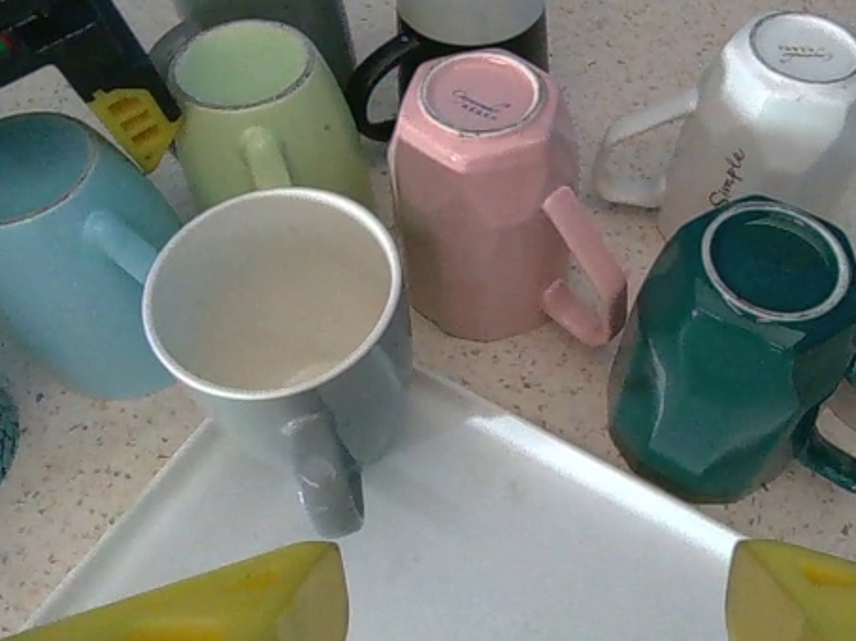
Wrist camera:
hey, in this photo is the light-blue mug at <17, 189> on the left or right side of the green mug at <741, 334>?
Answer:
Left.
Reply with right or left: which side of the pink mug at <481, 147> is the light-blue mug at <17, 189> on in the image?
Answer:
Left.
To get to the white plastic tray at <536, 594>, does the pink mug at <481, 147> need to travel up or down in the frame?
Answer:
Down.
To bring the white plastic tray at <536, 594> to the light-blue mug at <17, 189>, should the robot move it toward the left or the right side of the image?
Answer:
Left.
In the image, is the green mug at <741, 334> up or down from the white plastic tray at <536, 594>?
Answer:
Up.
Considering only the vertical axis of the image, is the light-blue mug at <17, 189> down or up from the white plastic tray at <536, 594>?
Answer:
Up.
